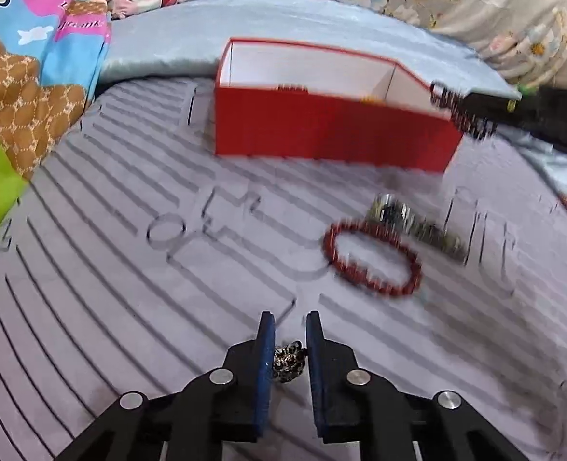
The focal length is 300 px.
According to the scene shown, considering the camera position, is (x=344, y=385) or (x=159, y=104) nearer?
(x=344, y=385)

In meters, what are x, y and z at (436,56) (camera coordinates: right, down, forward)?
(0.446, -0.517, 0.679)

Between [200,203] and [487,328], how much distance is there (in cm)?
22.1

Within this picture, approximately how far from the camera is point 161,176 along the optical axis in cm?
21.7

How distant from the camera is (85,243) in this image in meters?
0.165

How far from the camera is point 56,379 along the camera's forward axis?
10.7cm

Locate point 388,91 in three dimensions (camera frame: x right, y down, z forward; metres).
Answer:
(0.151, -0.205, 0.382)

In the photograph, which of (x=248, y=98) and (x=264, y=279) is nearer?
(x=264, y=279)

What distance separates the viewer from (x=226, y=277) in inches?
6.58

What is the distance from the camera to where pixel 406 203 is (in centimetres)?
23.2

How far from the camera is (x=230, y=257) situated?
0.177 metres

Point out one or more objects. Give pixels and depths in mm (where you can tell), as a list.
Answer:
- red bead bracelet (373, 261)
- metal watch (414, 226): 208 mm
- small sparkly ornament (287, 359): 116 mm
- grey striped sheet (120, 291): 149 mm

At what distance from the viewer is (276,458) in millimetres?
106

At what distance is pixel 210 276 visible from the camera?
6.52 inches

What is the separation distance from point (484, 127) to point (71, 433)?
29.9 centimetres

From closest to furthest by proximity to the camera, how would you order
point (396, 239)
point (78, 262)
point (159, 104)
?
point (78, 262), point (396, 239), point (159, 104)

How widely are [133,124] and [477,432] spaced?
33.4 cm

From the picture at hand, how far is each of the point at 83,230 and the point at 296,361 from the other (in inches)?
6.46
